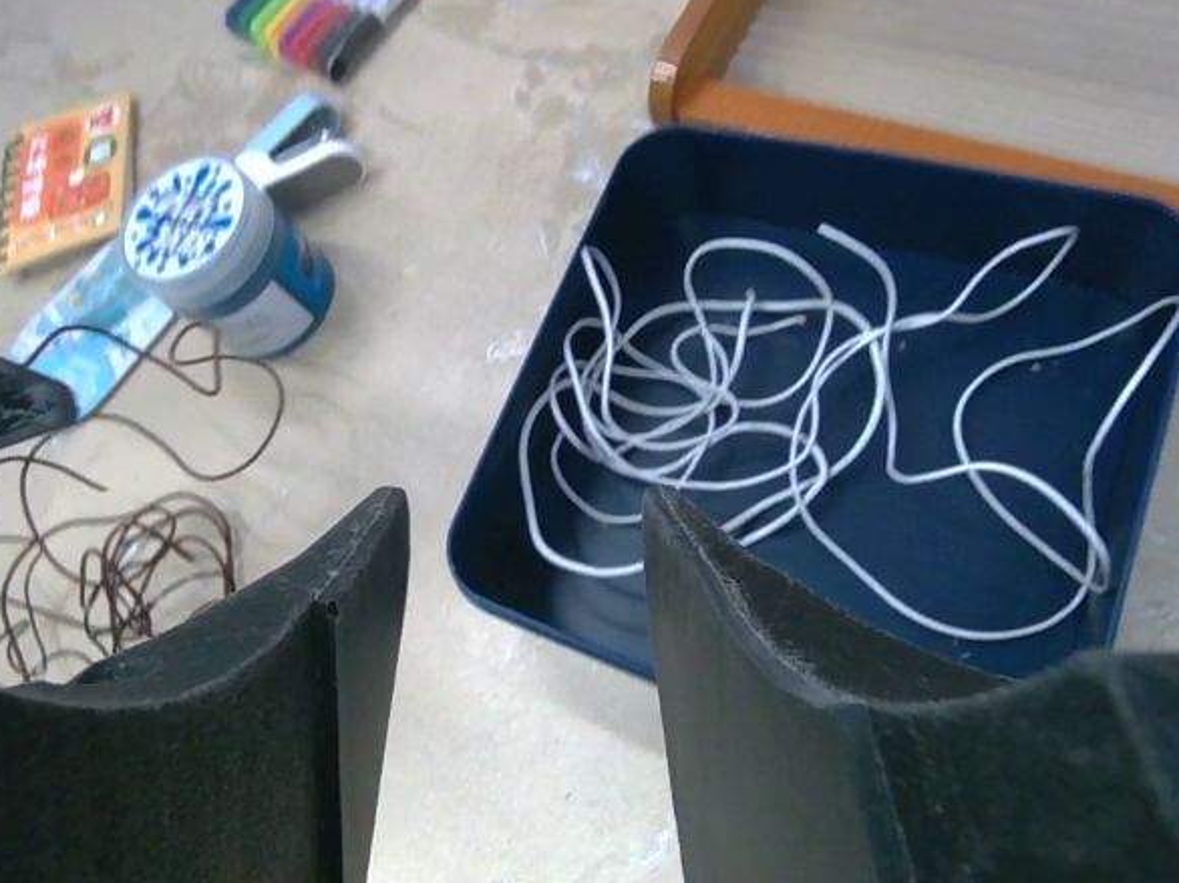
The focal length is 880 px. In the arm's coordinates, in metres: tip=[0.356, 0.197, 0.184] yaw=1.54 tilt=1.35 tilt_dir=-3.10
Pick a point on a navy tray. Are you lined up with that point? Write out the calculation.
Navy tray: pixel (703, 184)
Spot straight below the gripper: (687, 665)
Error right in the picture ≈ 0.024 m
Error up in the picture ≈ 0.177 m
Picture right, in the arm's axes = (cos(yaw), sin(yaw)) = (cos(1.54), sin(1.54)) = (0.031, 1.000)
Picture up, in the arm's axes = (-sin(yaw), cos(yaw)) = (-1.000, 0.031)
Move = error right × picture right + error up × picture up = 0.024 × (0.031, 1.000) + 0.177 × (-1.000, 0.031) = (-0.176, 0.029) m
Target = tip + move = (0.356, 0.197) + (-0.176, 0.029) = (0.180, 0.226) m
Length of the move = √((-0.176)² + 0.029²) = 0.178 m
Lined up (within 0.02 m)? 0.178 ≥ 0.02, so no
